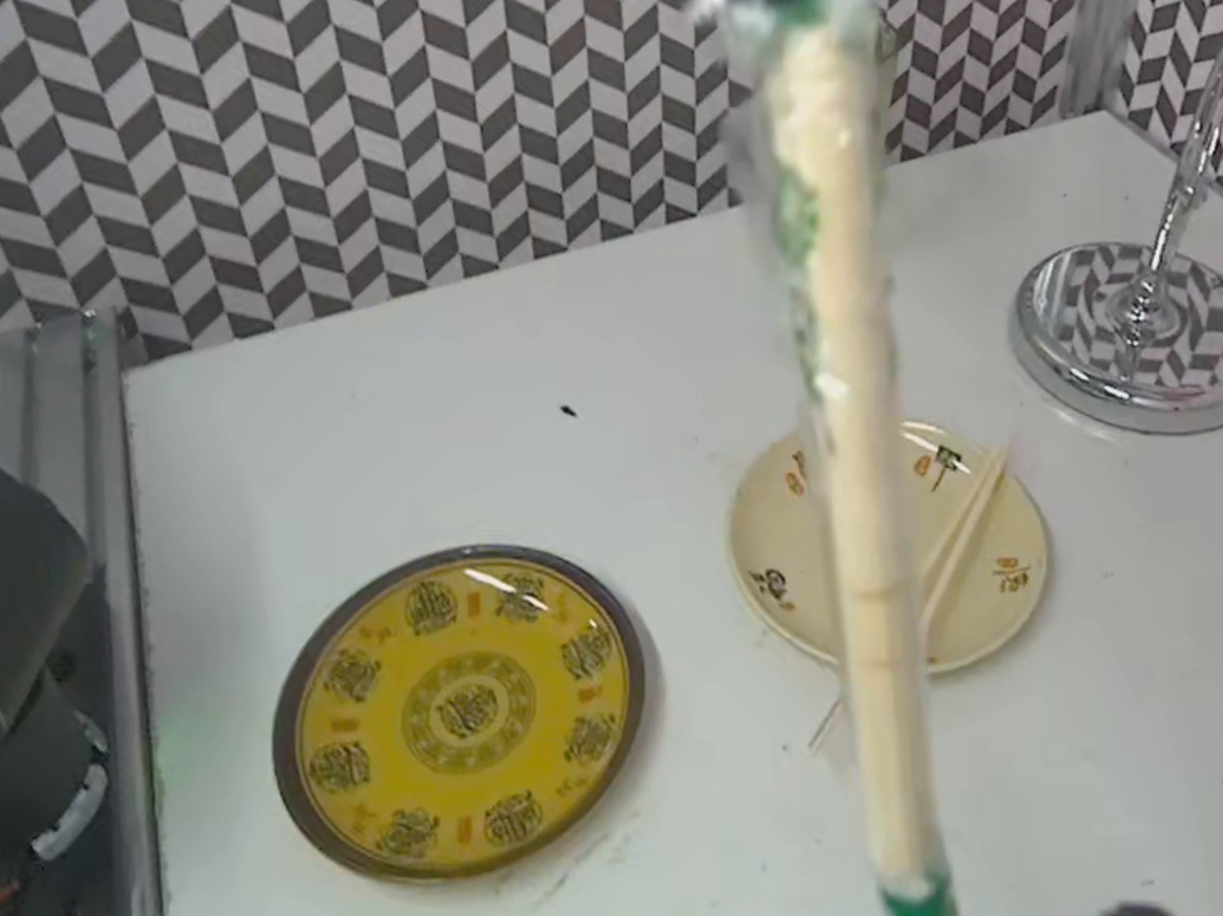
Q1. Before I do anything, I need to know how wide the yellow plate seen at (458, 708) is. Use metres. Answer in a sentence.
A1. Edge to edge, the yellow plate seen at (458, 708) spans 0.164 m.

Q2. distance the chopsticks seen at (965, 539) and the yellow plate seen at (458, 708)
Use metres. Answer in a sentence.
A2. The Euclidean distance from the chopsticks seen at (965, 539) to the yellow plate seen at (458, 708) measures 0.253 m.

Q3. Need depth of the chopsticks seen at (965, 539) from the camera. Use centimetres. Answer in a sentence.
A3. The chopsticks seen at (965, 539) is at a depth of 55.6 cm.

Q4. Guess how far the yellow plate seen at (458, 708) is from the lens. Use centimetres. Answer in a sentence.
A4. Looking through the camera, the yellow plate seen at (458, 708) is about 48.9 cm away.

